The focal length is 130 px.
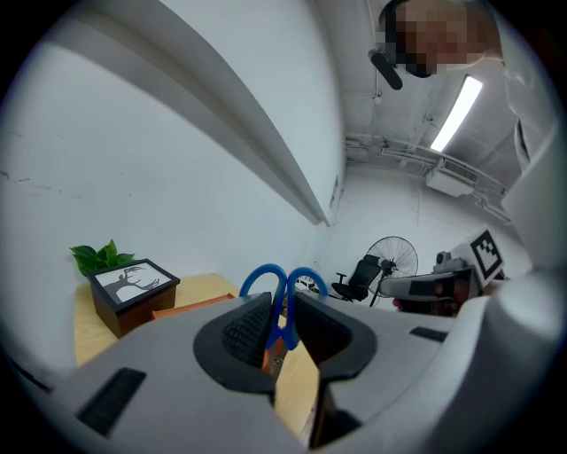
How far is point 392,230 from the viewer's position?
7.667ft

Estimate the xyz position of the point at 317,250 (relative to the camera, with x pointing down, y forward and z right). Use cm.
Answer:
(47.9, 274.9, 70.7)

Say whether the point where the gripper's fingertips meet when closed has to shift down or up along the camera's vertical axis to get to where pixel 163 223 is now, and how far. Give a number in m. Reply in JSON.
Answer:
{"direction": "up", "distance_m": 0.068}

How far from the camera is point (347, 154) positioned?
2646 mm

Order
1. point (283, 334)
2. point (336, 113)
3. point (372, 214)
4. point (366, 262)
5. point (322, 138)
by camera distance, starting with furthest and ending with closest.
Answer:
point (372, 214), point (366, 262), point (336, 113), point (322, 138), point (283, 334)

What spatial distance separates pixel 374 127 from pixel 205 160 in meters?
2.672

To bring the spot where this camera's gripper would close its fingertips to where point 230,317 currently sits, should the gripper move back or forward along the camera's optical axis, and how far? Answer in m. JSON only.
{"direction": "back", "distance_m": 0.041}

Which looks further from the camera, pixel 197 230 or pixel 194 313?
pixel 197 230

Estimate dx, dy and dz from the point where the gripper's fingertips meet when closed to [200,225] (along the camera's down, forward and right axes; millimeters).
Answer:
(-63, 413, -369)

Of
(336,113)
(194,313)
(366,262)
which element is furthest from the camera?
(366,262)

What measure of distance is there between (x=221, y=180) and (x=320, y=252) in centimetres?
258.9

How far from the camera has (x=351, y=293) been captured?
2018mm

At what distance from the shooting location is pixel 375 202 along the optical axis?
2.580 metres

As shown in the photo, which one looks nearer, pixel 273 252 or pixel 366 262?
pixel 273 252

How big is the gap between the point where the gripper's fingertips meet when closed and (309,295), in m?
0.015

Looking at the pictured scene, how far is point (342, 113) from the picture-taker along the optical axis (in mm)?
1585

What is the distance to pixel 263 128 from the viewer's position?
20.88 inches

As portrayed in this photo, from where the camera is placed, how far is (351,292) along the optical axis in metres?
2.051

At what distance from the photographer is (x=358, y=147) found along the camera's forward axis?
7.486ft

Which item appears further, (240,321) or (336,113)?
(336,113)

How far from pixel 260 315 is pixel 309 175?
1055 mm

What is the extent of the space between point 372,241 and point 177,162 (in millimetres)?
3080

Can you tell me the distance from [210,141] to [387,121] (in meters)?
2.608

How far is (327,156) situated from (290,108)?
90.9 centimetres

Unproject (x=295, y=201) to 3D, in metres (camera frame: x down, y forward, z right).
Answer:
(-0.259, 1.302, 0.112)

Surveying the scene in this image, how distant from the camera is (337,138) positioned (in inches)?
62.20

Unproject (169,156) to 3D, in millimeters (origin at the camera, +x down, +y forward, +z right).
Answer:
(-241, 336, -386)
